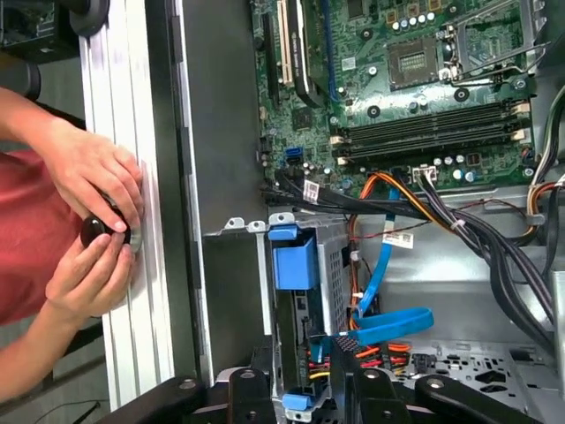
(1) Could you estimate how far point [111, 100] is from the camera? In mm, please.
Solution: 497mm
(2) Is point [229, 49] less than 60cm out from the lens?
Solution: Yes
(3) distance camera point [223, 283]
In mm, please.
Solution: 290mm
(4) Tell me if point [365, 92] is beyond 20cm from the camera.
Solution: Yes
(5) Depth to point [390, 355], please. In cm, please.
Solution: 21.3cm
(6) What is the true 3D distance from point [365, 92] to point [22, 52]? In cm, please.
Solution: 211.9cm
